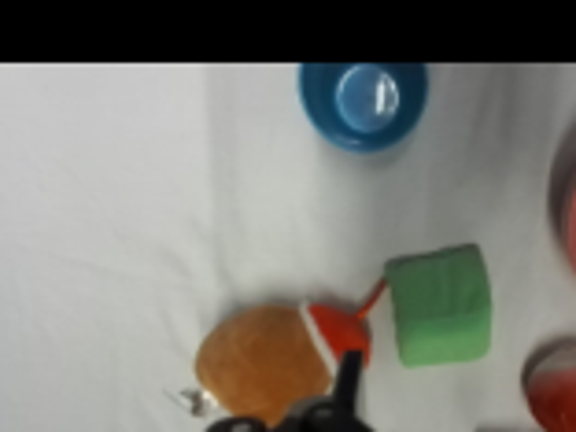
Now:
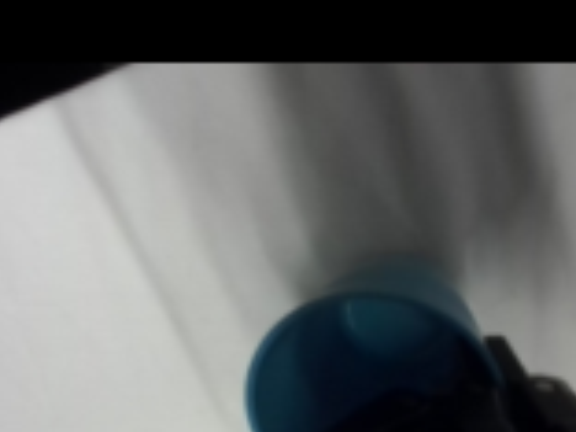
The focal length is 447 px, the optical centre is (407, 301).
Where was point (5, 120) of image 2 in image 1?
out of view
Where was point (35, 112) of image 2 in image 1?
out of view
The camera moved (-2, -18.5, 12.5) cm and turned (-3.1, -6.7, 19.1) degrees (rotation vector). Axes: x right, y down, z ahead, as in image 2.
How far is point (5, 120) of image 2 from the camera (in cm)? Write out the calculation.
Same point in image 1: out of view, so can't triangulate
Depth ~ 17.8 cm
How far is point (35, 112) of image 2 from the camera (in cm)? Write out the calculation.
Same point in image 1: out of view, so can't triangulate
Depth ~ 17.8 cm
